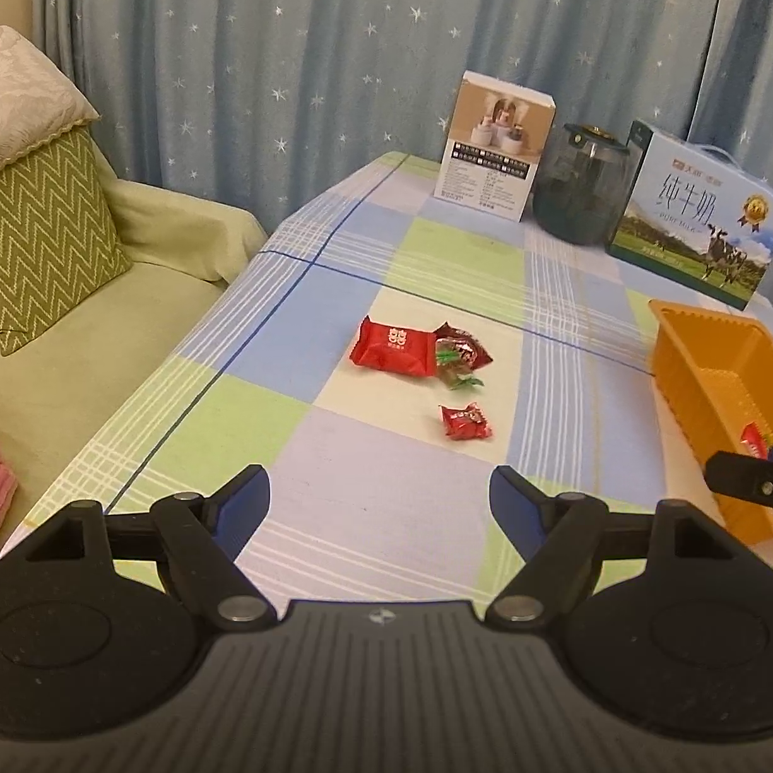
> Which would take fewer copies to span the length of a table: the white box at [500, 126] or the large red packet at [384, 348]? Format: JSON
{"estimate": "the white box"}
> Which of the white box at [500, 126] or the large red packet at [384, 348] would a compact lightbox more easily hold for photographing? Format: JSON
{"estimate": "the large red packet"}
